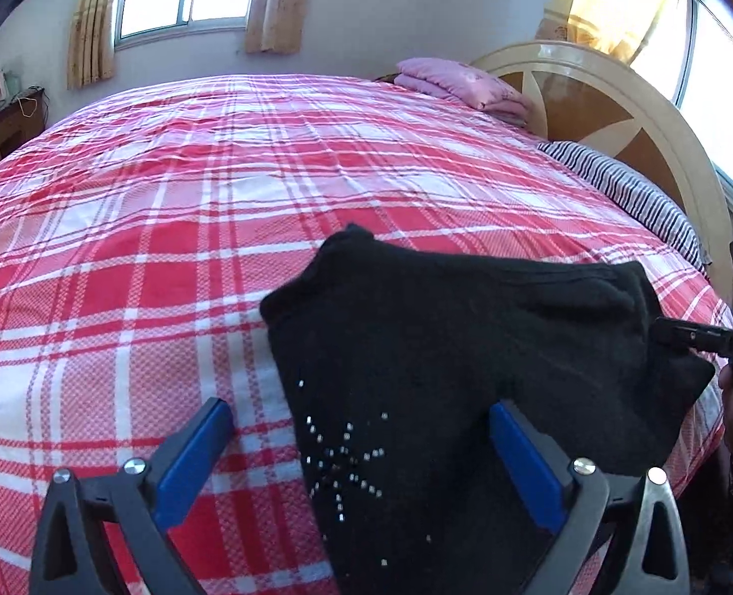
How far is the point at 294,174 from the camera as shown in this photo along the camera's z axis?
0.792 feet

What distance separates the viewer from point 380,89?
2.846ft

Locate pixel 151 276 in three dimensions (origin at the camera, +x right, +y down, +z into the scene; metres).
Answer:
(-0.110, -0.012, 0.130)

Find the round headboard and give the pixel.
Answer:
(603, 116)

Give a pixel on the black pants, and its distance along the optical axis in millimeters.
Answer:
(448, 352), 117 millimeters

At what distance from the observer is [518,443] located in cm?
8.1

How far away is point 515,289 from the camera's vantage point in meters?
0.149

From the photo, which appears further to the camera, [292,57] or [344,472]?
[292,57]

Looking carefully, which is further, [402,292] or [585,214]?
[585,214]

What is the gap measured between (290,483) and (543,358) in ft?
0.404

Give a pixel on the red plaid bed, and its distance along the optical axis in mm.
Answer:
(167,212), 171 mm

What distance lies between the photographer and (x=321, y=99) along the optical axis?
52.7cm

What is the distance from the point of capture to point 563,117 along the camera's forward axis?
0.904 meters

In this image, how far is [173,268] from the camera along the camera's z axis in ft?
0.453

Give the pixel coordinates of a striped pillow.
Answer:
(628,192)

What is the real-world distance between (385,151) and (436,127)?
0.272 metres

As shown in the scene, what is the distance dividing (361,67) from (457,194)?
79.43 inches

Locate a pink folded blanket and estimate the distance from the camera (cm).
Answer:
(463,89), 91.4 cm

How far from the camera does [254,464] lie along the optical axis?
0.090m

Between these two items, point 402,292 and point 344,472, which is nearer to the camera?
point 344,472

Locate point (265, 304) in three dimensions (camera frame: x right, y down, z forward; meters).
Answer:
(-0.043, 0.003, 0.126)

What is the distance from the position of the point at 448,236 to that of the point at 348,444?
0.161 metres
